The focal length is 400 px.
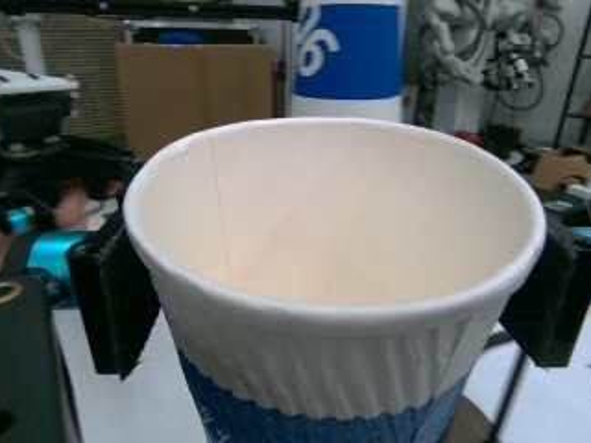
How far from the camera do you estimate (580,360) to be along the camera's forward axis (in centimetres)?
36.0

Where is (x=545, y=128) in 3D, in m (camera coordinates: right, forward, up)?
(1.958, 3.181, 0.730)

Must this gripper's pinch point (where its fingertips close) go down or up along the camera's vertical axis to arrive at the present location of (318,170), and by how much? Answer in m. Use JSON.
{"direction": "up", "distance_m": 0.020}

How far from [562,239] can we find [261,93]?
2055 mm

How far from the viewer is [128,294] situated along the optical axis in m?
0.080

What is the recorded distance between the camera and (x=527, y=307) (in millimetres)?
84

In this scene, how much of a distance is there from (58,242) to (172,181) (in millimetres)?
27

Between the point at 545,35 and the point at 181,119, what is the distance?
282.0 centimetres

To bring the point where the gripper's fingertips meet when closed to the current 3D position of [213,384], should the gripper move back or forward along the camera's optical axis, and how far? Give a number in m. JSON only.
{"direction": "back", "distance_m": 0.045}

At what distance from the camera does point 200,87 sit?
188.6 cm

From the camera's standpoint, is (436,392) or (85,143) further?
(85,143)

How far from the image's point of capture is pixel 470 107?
3.005 meters

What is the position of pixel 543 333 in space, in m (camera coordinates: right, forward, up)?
(0.048, 0.079, -0.022)

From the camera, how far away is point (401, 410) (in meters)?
0.063

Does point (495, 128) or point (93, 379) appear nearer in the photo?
point (93, 379)

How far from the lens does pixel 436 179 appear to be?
3.88 inches

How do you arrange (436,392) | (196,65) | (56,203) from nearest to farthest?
(436,392) < (56,203) < (196,65)

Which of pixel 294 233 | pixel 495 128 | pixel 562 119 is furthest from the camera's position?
pixel 495 128

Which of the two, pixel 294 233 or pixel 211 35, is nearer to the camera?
pixel 294 233

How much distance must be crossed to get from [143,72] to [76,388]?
1.737 m

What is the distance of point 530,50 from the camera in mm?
2826

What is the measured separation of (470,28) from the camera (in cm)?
277.0

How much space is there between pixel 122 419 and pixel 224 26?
83.62 inches

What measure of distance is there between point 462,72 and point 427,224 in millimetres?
2953

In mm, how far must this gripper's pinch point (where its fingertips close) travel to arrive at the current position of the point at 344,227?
11

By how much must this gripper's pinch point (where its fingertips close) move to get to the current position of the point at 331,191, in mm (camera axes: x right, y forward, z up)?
(4, -2, 15)

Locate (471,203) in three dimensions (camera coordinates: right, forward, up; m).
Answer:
(0.040, 0.092, 0.004)
